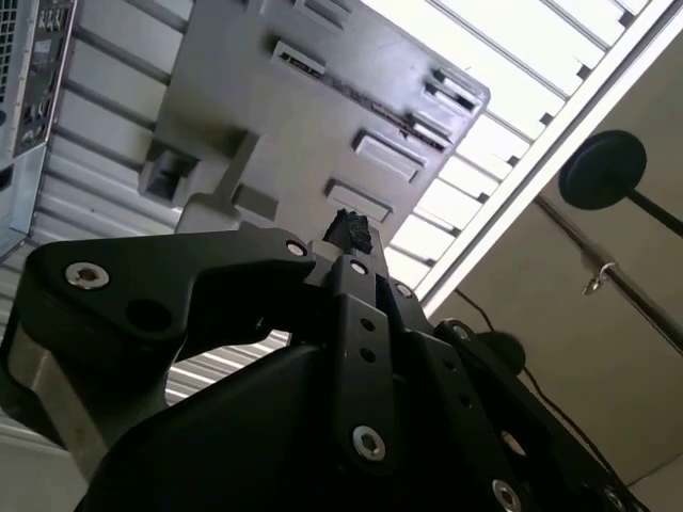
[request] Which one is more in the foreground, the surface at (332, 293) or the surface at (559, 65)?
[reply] surface at (332, 293)
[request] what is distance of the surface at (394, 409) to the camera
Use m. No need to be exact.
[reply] 0.07
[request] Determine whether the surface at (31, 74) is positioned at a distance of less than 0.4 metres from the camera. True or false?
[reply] True
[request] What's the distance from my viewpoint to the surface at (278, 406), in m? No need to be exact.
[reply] 0.07
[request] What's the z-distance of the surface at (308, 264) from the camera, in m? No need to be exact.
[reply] 0.11
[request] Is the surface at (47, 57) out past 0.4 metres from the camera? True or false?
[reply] False
